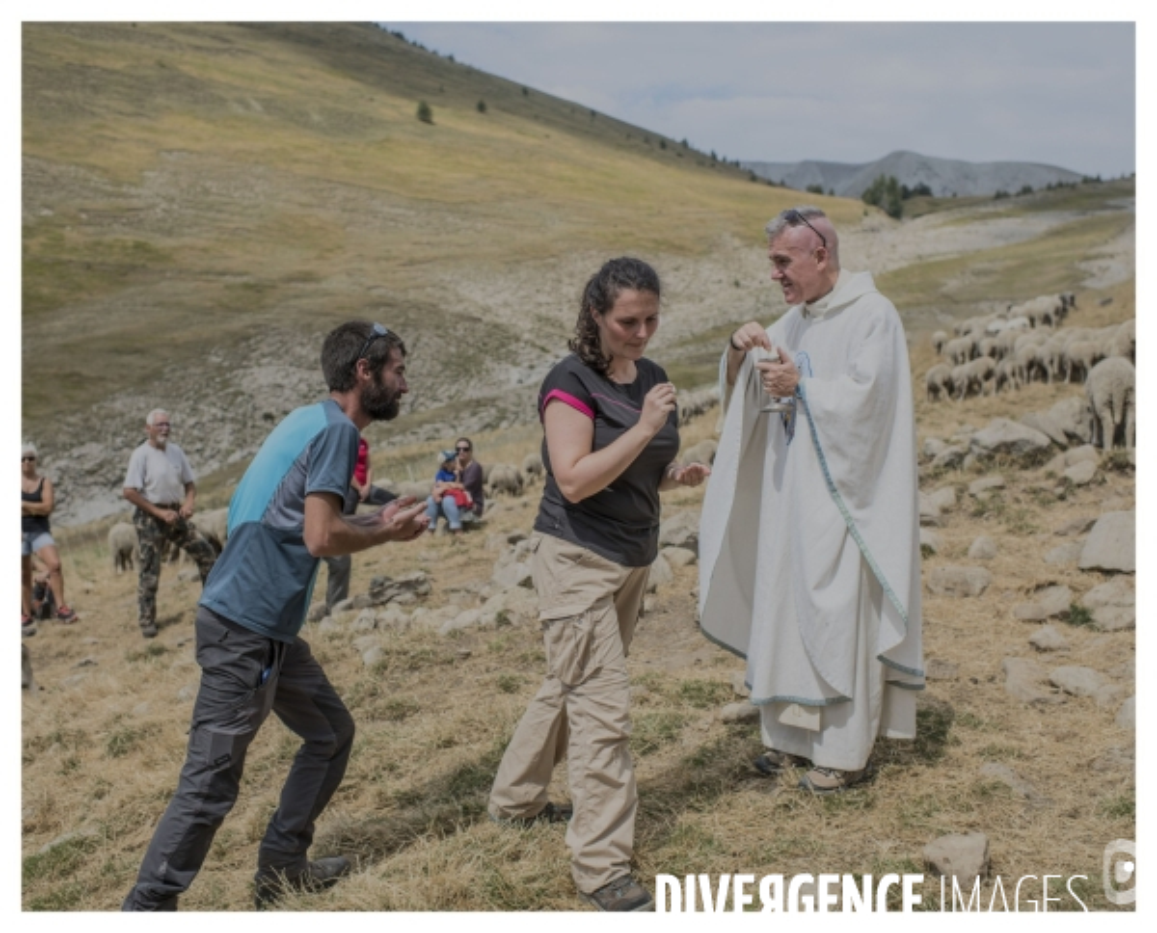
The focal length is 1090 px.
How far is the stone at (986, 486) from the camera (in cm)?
989.1
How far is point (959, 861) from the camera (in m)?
3.914
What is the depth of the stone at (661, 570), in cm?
830.5
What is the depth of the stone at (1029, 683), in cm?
579.3
